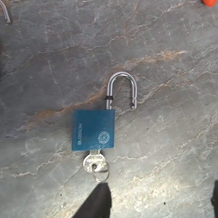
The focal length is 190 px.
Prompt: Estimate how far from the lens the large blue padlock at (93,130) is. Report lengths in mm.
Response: 188 mm.

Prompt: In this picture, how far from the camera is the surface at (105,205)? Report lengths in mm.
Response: 95 mm.

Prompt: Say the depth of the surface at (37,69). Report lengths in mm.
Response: 197 mm.

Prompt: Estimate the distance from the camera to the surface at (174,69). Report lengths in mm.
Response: 204 mm.

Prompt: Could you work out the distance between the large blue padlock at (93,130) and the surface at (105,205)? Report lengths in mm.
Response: 97 mm.

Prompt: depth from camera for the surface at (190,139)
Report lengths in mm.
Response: 209 mm.

